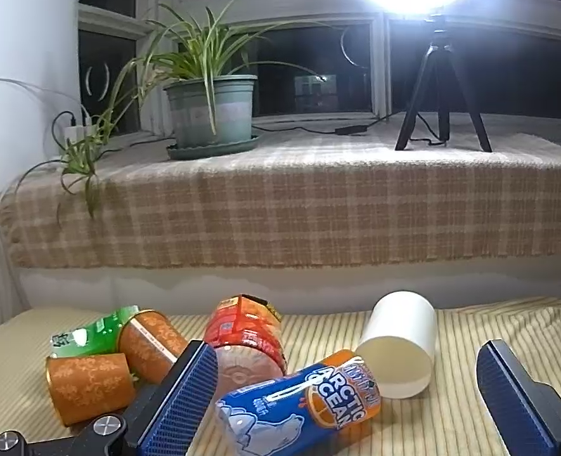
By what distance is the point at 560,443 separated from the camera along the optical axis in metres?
0.057

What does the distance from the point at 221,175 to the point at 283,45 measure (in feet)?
2.766

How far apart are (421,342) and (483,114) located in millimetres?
1059

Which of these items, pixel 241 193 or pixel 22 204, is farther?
pixel 22 204

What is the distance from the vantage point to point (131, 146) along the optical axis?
97.7 cm

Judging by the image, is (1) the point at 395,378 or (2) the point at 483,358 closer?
(2) the point at 483,358

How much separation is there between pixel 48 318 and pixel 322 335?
0.437m

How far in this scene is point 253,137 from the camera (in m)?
0.618

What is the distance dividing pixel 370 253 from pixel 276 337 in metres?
0.185

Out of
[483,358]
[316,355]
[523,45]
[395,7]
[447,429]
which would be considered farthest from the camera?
[523,45]

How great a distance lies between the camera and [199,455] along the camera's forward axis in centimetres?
29.0

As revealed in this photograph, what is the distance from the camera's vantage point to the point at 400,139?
0.487 meters

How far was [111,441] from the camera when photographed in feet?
0.241

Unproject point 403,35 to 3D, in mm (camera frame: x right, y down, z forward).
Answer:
(353, -595, 1046)

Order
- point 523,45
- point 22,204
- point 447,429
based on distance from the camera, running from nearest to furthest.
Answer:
point 447,429, point 22,204, point 523,45

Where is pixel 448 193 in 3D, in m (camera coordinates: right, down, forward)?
(0.199, -0.042, 0.434)

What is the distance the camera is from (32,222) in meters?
0.548

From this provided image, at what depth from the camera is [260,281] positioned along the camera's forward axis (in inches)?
20.22

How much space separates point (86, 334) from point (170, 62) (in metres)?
0.398

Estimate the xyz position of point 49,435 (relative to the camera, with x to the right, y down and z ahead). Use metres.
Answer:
(-0.247, 0.202, 0.305)

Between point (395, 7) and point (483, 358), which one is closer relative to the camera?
point (483, 358)

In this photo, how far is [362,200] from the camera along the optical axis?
17.91 inches

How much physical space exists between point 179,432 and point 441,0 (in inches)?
21.99
